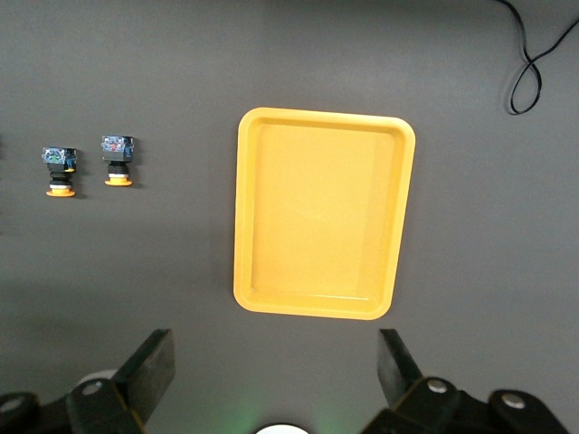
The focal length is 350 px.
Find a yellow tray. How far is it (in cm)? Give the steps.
Position in the image: (324, 176)
Opposite edges: (313, 314), (328, 113)
Span in the image = √((328 − 313)² + (314 − 113)²) = 202 px
Real span ≈ 33.0 cm
Depth = focal length × real span / span in the image = 350 × 33.0 / 202 = 57.2 cm
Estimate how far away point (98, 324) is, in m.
0.65
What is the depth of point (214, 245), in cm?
60.2
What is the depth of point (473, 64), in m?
0.52
